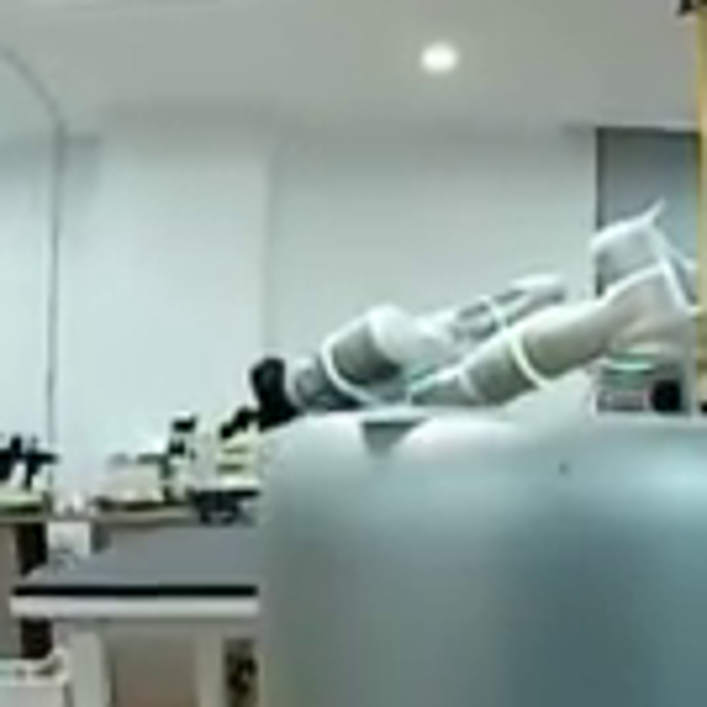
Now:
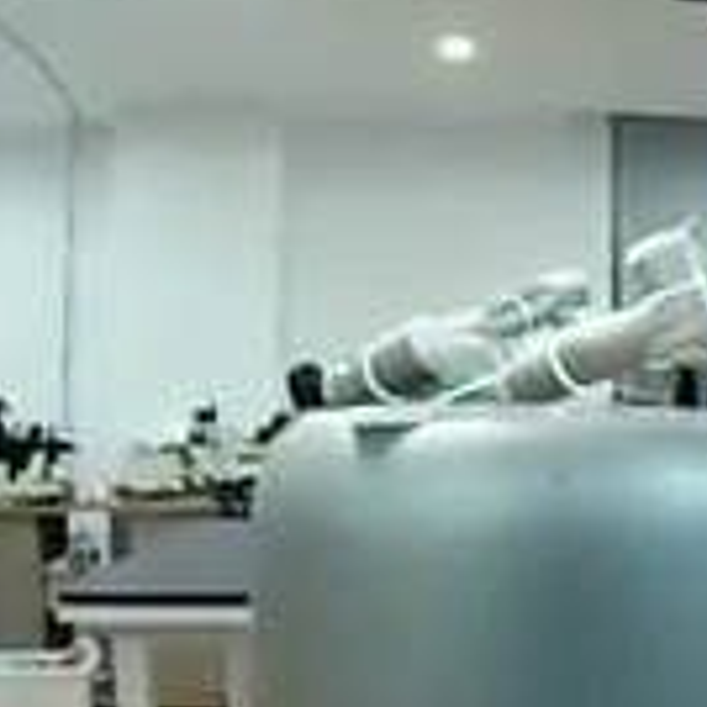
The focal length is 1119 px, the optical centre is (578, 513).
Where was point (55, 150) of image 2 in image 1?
[40, 161]
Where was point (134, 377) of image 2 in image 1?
[115, 388]
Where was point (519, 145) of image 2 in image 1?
[504, 157]
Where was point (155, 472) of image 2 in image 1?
[135, 483]
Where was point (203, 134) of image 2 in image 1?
[187, 146]
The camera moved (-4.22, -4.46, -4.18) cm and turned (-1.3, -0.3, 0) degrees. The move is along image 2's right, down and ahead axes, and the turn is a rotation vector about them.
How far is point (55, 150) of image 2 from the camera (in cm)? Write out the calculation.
Same point in image 1: (40, 161)
Lens distortion: too large to triangulate
Depth by eye: about 467.0 cm
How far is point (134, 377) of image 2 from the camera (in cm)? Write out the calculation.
Same point in image 1: (115, 388)
Lens distortion: too large to triangulate
Depth by eye: about 475.9 cm
